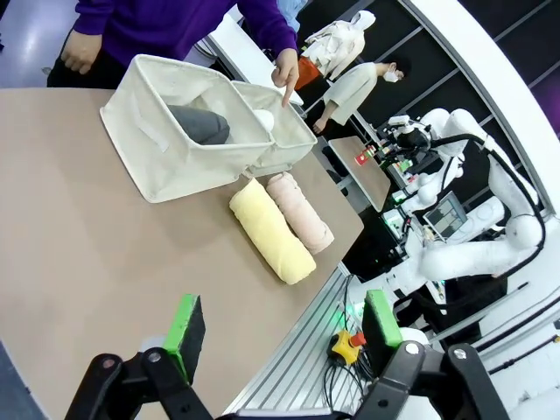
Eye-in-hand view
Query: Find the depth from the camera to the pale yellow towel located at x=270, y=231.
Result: The pale yellow towel located at x=270, y=231 sits about 60.5 cm away.
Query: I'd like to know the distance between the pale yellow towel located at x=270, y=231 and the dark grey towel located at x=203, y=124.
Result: It comes to 25.2 cm.
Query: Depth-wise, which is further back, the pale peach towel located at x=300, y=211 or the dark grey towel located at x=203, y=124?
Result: The pale peach towel lies farther out.
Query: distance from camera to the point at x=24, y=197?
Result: It's about 31.1 cm away.
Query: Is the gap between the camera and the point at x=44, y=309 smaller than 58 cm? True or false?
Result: True
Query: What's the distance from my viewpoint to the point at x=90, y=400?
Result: It's about 7.1 cm away.
